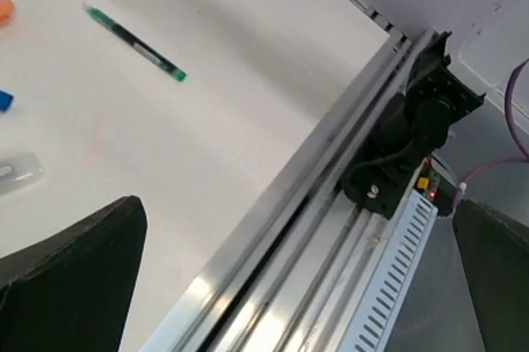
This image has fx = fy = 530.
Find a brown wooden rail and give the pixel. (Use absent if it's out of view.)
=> absent
